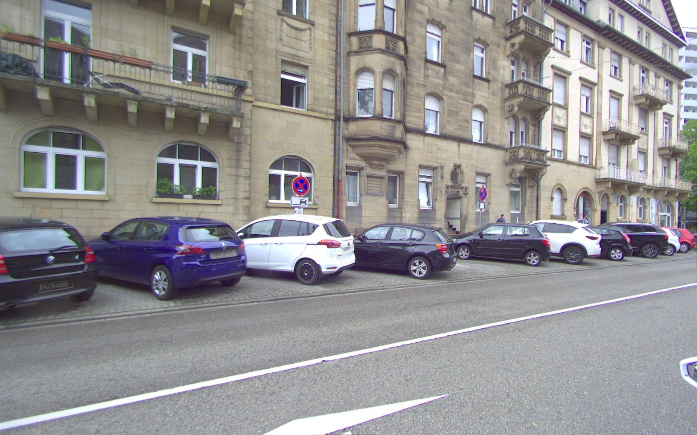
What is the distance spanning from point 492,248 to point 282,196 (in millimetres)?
8541

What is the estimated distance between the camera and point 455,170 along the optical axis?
64.6 ft

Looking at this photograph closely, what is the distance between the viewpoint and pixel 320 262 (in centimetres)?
829

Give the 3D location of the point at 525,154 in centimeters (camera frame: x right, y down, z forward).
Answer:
(1024, -369, 2098)

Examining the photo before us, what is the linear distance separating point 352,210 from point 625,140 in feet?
85.0

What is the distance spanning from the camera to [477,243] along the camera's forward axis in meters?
13.9

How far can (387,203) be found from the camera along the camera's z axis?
1735 centimetres

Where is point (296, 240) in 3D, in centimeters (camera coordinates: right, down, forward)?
(-129, 47, 846)

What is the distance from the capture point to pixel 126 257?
7029mm

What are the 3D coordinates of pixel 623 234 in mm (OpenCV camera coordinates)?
(12436, 632, 16317)

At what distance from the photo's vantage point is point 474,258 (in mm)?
13774

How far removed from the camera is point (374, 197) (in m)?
16.6

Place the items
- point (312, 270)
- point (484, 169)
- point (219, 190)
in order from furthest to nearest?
1. point (484, 169)
2. point (219, 190)
3. point (312, 270)

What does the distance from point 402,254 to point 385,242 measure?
60 centimetres

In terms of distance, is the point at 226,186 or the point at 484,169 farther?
the point at 484,169

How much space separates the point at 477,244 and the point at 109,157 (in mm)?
13009

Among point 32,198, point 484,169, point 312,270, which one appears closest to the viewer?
point 312,270

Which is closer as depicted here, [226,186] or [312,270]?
[312,270]

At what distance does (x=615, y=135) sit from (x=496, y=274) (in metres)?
26.0

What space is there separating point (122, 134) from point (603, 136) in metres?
31.4

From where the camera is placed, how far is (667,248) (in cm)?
1947

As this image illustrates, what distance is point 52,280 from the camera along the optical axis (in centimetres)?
545

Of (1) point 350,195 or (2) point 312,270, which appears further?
(1) point 350,195
